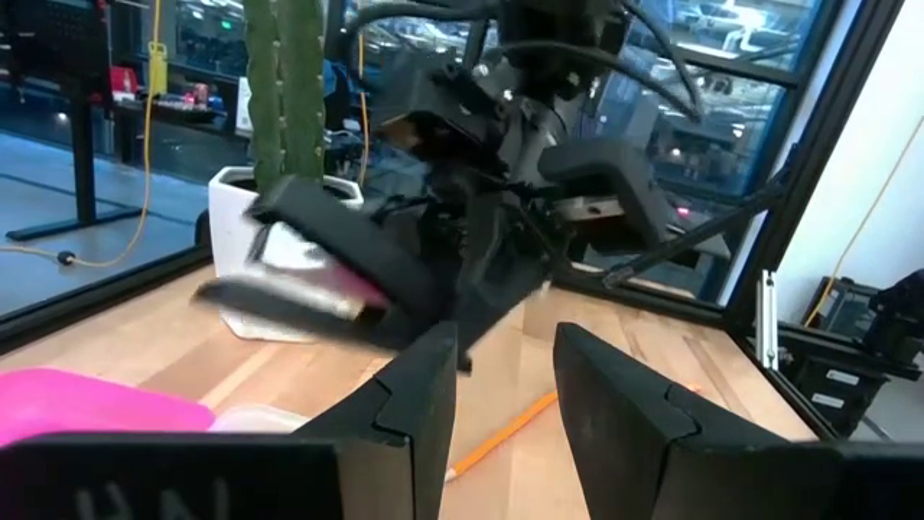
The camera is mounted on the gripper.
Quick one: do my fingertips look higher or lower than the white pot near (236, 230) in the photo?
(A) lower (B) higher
(A) lower
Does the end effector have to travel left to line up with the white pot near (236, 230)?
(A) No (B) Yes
(B) Yes
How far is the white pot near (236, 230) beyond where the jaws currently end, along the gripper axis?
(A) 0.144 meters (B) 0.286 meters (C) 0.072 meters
(B) 0.286 meters
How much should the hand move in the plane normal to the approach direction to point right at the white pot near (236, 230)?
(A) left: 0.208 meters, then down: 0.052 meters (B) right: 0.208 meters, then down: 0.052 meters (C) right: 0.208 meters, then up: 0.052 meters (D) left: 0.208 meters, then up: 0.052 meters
(A) left: 0.208 meters, then down: 0.052 meters
